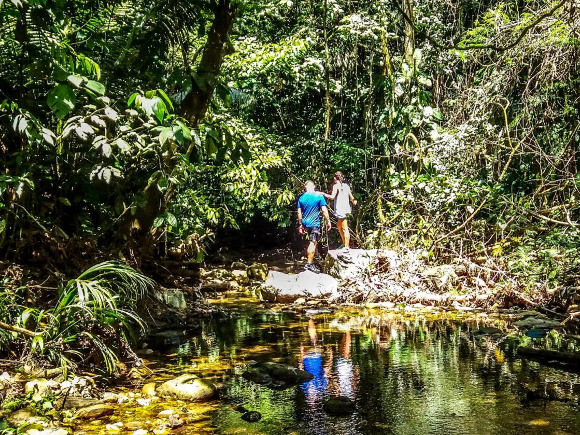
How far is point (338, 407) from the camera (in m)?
3.527
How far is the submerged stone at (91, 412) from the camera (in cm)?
343.0
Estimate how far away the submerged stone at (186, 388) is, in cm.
380.1
